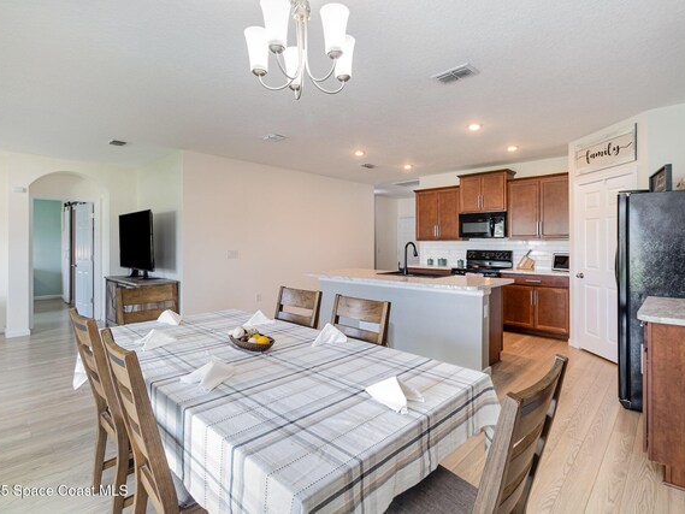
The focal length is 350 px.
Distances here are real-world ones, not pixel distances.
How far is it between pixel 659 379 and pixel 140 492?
2.57 metres

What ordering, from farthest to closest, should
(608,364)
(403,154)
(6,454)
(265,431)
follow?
(403,154) > (608,364) > (6,454) > (265,431)

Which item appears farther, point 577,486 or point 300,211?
point 300,211

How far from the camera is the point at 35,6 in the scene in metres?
1.95

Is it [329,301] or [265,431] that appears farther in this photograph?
[329,301]

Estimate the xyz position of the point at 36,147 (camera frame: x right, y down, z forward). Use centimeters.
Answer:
(-404, -145, 477)

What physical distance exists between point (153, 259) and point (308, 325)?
11.8 ft

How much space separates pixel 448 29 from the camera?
210cm

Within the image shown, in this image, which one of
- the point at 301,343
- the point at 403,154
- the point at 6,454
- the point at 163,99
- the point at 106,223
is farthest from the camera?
the point at 106,223

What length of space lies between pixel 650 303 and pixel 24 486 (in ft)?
12.6

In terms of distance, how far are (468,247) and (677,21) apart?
14.1ft

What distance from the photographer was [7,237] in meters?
5.16

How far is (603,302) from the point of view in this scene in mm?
3900

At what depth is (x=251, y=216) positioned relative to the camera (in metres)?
5.55

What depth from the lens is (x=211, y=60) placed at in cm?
249

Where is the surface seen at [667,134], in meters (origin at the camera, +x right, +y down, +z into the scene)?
(3.05, -1.15, 3.27)

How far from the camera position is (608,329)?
3.82 meters

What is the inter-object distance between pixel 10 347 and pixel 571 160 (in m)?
7.46

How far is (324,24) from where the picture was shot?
62.0 inches

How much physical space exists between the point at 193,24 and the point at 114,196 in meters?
4.85

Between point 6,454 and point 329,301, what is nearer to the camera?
point 6,454

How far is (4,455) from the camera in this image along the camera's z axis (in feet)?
7.37

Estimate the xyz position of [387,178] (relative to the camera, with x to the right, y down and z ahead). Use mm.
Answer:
(866, -1518, 6864)
